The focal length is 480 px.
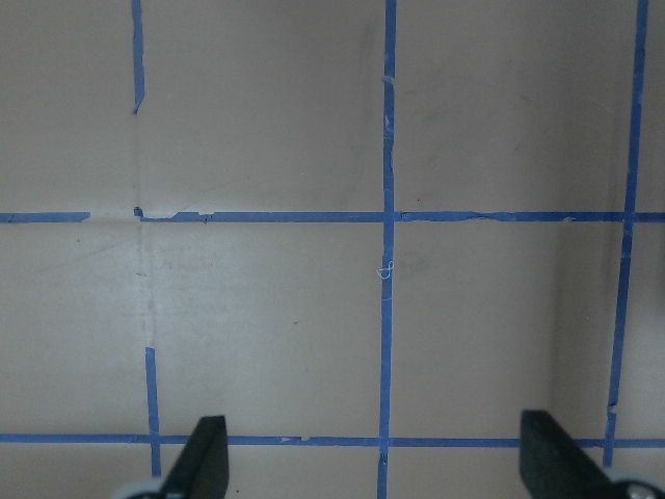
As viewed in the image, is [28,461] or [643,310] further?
[28,461]

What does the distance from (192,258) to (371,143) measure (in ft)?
0.701

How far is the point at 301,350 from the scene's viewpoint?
0.503m

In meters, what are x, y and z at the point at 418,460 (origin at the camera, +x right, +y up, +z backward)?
(0.089, -0.225, -0.517)

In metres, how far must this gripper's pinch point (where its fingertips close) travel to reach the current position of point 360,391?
0.360

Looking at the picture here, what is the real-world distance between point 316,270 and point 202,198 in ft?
0.446

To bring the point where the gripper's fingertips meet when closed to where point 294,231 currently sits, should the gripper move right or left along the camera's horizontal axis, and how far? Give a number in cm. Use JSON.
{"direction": "left", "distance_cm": 5.2}

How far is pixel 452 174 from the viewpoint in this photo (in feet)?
1.564

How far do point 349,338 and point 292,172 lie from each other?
0.589 feet

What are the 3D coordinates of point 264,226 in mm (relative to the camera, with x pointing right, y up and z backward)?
(-71, 24, -487)

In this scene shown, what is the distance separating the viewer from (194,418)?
515mm

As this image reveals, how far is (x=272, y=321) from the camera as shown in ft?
1.640

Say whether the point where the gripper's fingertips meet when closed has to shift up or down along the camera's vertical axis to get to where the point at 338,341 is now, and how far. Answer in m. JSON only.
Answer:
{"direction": "down", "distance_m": 0.038}

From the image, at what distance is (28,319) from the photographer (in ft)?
1.653

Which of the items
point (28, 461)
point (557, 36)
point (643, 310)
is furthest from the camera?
point (28, 461)

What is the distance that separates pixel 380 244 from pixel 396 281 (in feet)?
0.133

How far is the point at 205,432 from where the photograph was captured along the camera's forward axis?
0.435ft

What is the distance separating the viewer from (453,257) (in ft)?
1.600

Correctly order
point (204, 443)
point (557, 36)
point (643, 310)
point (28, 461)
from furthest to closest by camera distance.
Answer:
point (28, 461) > point (643, 310) > point (557, 36) > point (204, 443)

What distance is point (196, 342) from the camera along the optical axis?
0.504 meters

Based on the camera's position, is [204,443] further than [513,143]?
No

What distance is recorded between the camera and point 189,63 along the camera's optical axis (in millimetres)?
467

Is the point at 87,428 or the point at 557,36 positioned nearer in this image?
the point at 557,36

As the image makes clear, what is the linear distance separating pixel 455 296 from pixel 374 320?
0.282ft

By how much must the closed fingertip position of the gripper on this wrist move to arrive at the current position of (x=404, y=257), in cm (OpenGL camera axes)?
(5.9, 5.0, -32.8)

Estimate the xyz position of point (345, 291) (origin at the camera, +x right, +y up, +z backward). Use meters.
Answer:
(0.011, -0.043, -0.494)

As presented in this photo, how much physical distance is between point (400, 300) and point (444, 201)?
0.360 ft
